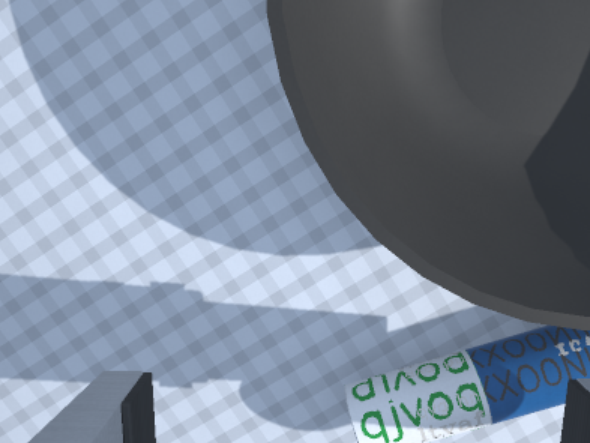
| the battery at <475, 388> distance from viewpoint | 135mm. |
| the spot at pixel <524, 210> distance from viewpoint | 134mm. |
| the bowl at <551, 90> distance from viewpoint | 139mm. |
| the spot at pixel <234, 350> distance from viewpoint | 158mm. |
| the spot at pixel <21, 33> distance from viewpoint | 149mm. |
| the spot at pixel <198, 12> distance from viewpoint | 146mm. |
